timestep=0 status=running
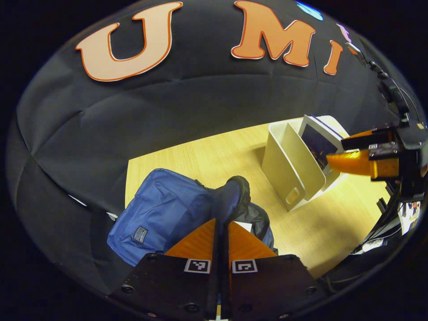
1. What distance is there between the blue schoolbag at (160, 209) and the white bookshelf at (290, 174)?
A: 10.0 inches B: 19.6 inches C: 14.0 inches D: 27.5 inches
C
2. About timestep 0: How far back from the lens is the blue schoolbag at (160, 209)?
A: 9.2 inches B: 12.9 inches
B
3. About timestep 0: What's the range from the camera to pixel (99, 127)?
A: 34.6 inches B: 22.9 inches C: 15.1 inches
C
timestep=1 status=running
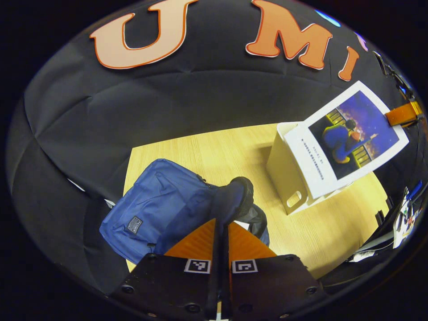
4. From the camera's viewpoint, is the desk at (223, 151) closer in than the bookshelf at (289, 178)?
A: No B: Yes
A
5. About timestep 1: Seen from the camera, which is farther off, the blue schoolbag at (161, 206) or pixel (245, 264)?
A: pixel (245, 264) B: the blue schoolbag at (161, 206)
B
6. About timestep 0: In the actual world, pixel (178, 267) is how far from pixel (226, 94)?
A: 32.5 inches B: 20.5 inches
B
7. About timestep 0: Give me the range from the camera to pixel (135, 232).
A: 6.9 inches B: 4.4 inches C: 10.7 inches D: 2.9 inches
C
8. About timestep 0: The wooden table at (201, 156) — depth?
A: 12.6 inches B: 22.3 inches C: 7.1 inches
B
